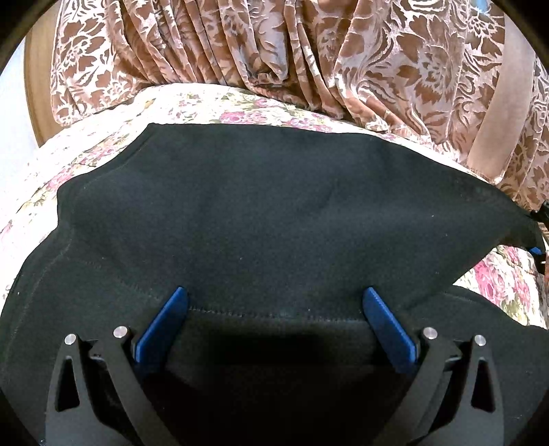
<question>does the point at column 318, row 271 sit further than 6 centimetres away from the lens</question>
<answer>Yes</answer>
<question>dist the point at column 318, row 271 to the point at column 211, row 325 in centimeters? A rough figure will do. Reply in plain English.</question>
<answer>Between the point at column 318, row 271 and the point at column 211, row 325, the distance is 7 centimetres.</answer>
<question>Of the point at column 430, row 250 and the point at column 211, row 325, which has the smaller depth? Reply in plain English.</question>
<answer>Of the point at column 211, row 325 and the point at column 430, row 250, the one nearer the lens is the point at column 211, row 325.</answer>
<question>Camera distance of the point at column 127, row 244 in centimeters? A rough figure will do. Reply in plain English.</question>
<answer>The point at column 127, row 244 is at a depth of 12 centimetres.</answer>
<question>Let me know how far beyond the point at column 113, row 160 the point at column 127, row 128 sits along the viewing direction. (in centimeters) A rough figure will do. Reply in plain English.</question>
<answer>The extra depth of the point at column 127, row 128 over the point at column 113, row 160 is 8 centimetres.</answer>
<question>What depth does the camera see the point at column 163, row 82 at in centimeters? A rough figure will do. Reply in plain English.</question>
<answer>The distance from the camera to the point at column 163, row 82 comes out to 34 centimetres.</answer>
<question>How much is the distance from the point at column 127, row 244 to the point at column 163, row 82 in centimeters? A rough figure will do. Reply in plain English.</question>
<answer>The distance from the point at column 127, row 244 to the point at column 163, row 82 is 44 centimetres.</answer>
